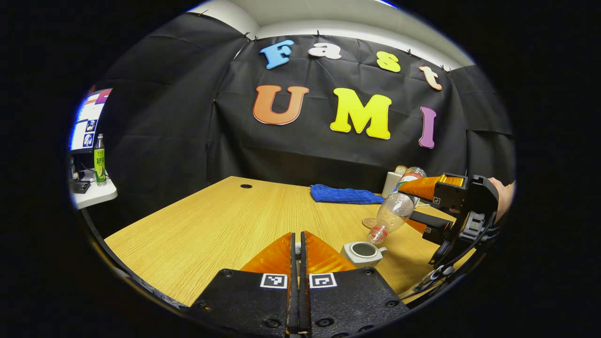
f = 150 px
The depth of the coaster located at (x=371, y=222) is forty-one centimetres.
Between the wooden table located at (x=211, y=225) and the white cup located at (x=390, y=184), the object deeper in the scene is the white cup.
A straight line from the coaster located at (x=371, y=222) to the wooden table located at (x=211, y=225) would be forty-four centimetres long.
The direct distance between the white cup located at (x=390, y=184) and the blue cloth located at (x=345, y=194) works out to twenty-seven centimetres.
